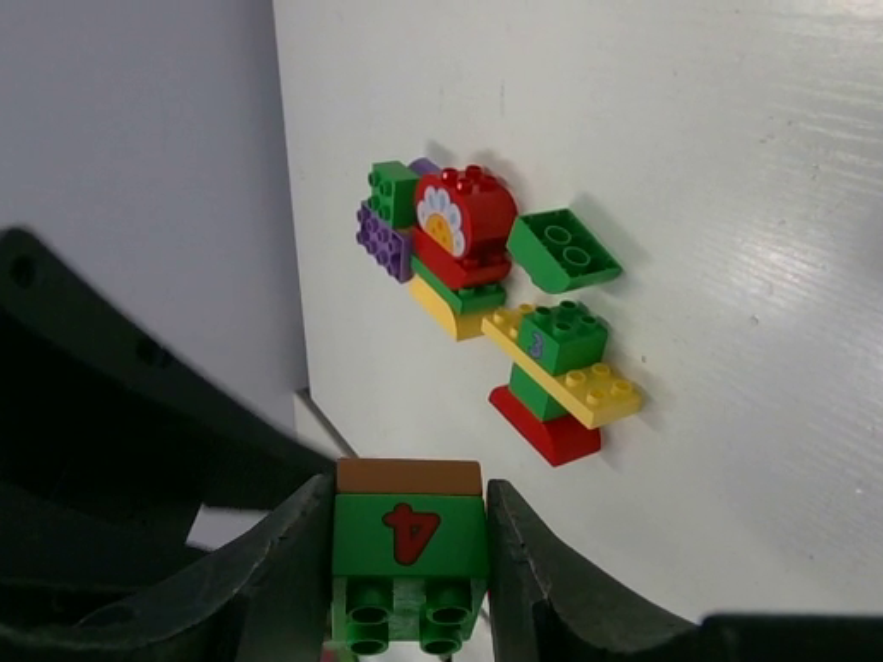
Someone who gets it wrong says the green brick near x=565, y=337 is on which side of the gripper in the camera view, right or left?
left

Suppose the purple brick near x=391, y=247 is dragged straight away from the green brick near x=565, y=337. Which way does it move in the camera's view, left or right?
left

Tap the purple brick near x=391, y=247 on its side farthest from the green lego near x=550, y=243. Does it scoot left or right as the camera sees it?
right

